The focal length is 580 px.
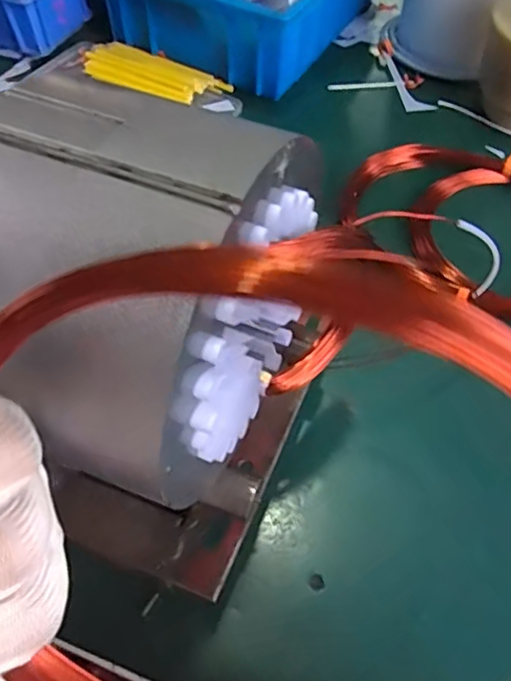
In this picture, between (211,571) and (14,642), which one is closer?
(14,642)

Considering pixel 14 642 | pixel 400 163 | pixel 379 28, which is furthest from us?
pixel 379 28

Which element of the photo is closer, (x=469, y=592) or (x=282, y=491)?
(x=469, y=592)

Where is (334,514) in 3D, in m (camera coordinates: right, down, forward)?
(0.045, 0.098, 0.330)

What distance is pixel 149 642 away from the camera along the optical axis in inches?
11.52

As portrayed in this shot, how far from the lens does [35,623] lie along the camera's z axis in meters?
0.164

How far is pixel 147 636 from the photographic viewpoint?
294mm

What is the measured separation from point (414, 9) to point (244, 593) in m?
0.538

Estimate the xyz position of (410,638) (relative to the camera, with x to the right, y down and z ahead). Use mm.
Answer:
(78, 148, 291)

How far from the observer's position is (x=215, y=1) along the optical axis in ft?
1.556

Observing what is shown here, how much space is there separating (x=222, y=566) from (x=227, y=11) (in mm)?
430

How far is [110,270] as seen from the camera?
0.143 metres

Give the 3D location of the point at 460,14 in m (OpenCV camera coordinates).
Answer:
(0.194, -0.308, 0.517)

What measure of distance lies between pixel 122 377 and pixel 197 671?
164 mm

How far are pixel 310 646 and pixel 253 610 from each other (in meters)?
0.033

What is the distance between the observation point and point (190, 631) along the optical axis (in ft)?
0.969

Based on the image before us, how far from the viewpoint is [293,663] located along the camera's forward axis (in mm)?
289

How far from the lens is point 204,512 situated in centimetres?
29.7

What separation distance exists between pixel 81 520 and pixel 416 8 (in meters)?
0.535

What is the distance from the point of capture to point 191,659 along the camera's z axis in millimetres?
289

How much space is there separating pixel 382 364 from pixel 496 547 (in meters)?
0.119

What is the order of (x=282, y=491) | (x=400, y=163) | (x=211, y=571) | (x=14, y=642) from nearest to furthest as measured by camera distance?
(x=14, y=642) → (x=211, y=571) → (x=282, y=491) → (x=400, y=163)

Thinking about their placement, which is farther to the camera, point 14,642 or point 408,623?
point 408,623
